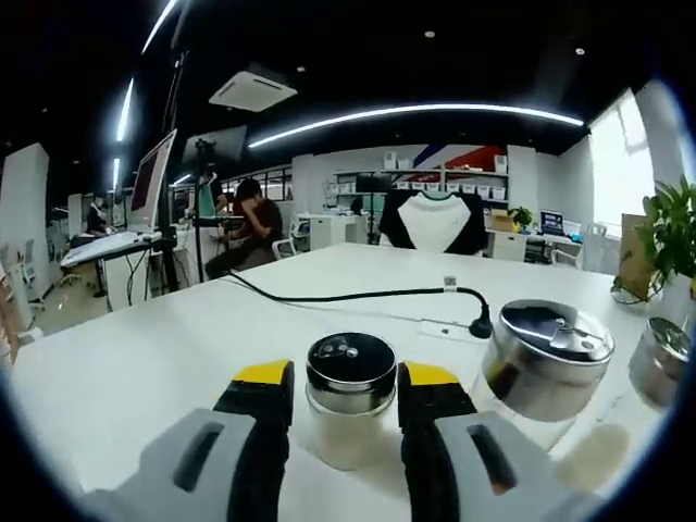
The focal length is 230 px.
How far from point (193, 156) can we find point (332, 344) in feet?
6.171

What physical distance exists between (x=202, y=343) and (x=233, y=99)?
3.285m

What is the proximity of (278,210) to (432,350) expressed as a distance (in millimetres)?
1901

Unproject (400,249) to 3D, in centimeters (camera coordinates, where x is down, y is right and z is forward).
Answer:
(-4.0, 21.6, 86.9)

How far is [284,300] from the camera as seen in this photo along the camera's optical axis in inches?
14.59

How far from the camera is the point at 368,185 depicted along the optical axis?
346.8 centimetres

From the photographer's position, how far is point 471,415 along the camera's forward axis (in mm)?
54

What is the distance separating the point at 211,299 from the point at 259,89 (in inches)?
116.15

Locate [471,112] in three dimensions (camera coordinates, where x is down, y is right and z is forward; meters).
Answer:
(-2.775, 2.380, 3.157)

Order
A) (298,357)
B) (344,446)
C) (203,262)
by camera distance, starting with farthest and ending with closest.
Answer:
(203,262), (298,357), (344,446)

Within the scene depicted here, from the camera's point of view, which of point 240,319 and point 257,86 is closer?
point 240,319

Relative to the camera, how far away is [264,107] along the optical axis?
105.67 inches

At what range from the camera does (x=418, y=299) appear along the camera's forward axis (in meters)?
0.385

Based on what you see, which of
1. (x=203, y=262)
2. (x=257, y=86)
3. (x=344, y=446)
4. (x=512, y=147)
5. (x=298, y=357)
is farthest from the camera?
(x=512, y=147)

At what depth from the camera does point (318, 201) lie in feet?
18.594

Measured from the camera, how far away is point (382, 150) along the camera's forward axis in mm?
4915

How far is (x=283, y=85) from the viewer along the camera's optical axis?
214.2cm

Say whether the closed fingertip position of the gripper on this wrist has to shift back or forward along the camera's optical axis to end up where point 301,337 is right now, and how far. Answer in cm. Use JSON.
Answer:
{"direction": "forward", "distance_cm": 14.2}

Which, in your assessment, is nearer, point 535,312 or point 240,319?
point 535,312

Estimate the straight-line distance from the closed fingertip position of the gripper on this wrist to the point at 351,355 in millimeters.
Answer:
32

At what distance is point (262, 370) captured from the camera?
3.36 inches

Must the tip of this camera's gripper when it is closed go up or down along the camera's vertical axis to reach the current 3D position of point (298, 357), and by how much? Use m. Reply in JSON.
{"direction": "down", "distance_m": 0.049}

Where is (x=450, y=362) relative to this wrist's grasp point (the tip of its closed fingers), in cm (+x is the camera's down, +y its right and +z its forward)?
(5.5, 10.2, 8.2)

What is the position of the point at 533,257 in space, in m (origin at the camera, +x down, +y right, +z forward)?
(-0.037, 2.441, 2.225)

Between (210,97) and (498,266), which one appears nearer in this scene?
(498,266)

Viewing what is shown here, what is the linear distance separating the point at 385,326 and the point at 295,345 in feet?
0.399

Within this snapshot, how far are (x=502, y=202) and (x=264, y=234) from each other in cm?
424.9
